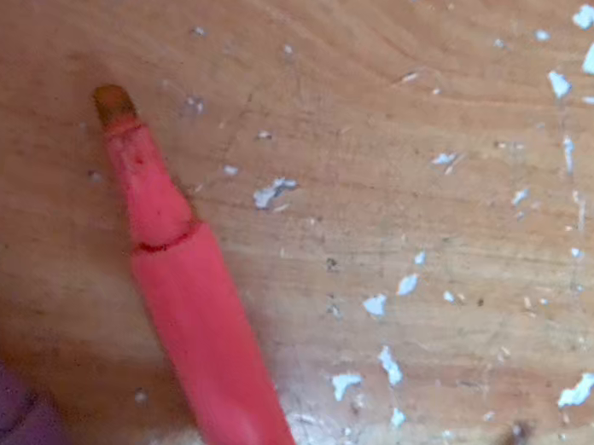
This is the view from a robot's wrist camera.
Tell which is farther away: the surface at x=323, y=210 or the spot at x=16, y=435. The surface at x=323, y=210 sits farther back.
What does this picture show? A pinkish-red marker with a brownish tip lies on a scratched wooden surface with scattered pale flecks, and part of something purple is at the lower left.
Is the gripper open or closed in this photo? It can't be determined, because no gripper jaws can be clearly seen.
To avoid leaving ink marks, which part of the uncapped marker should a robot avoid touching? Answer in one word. Tip
I need to know if the pink pen at x=212, y=345 is closer than 3 inches to the camera. No
